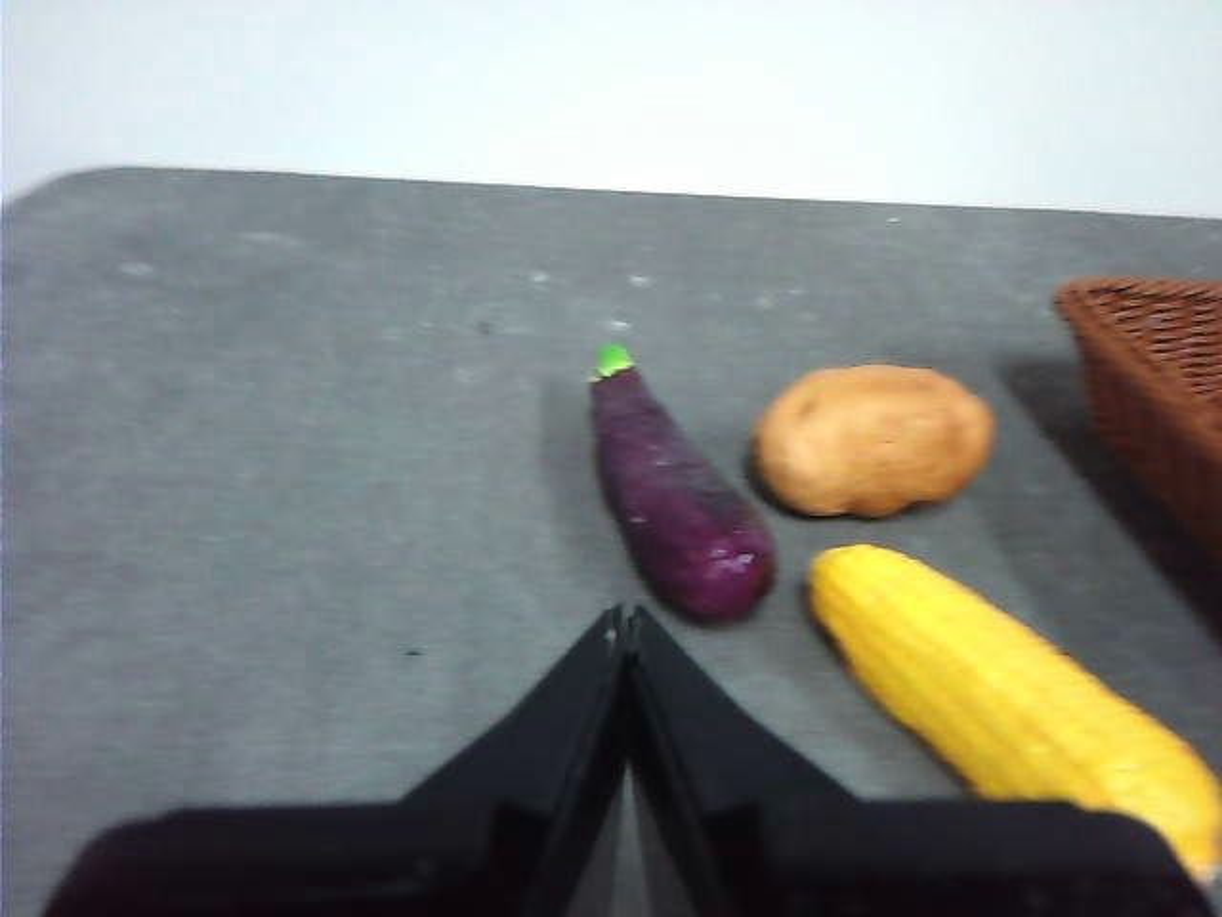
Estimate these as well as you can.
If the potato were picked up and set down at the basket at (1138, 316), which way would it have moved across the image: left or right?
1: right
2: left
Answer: 1: right
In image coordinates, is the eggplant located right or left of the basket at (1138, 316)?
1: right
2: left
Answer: 2: left
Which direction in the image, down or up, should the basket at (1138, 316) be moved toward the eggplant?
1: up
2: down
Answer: 2: down
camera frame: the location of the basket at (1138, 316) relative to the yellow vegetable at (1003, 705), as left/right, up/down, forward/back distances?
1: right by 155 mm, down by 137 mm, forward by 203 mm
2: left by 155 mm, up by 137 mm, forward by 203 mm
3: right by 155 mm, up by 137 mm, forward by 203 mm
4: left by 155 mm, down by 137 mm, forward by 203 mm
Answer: 3: right by 155 mm, up by 137 mm, forward by 203 mm
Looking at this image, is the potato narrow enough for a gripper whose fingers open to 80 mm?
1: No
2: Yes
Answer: 2: Yes
